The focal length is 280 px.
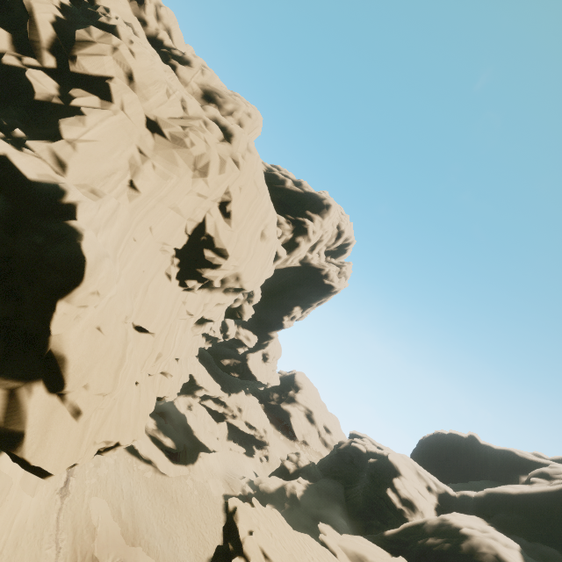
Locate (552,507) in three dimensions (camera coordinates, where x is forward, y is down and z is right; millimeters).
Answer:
(32156, 25876, 31101)

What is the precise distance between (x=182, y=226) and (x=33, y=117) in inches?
312

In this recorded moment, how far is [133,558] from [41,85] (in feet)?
116

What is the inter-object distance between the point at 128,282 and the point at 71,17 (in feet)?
54.6

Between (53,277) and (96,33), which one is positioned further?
(96,33)

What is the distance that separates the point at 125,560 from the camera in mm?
24234

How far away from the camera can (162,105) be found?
1808 cm

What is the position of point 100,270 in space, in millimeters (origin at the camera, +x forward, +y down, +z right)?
(7301, -262, -4688)

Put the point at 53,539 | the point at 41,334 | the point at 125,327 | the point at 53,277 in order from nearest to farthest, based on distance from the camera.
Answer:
the point at 53,277
the point at 41,334
the point at 125,327
the point at 53,539

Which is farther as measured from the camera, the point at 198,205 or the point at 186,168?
the point at 198,205

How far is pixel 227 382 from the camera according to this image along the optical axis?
59.3 meters

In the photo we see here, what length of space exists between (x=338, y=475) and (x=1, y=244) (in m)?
53.5

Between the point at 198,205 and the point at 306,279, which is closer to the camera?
the point at 198,205

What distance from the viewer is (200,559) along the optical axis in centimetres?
2805

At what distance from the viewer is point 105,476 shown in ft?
96.7

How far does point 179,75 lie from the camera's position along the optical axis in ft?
87.0

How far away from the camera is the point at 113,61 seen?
15906 millimetres

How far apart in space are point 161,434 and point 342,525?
2585 centimetres

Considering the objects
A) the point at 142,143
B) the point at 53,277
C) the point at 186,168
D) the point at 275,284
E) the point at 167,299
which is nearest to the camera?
the point at 53,277

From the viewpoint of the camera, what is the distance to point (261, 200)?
920 inches

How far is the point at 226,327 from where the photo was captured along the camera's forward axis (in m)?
42.7

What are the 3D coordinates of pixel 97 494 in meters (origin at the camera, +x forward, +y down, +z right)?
(27.38, 20.83, -17.92)

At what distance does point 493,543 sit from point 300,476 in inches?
986
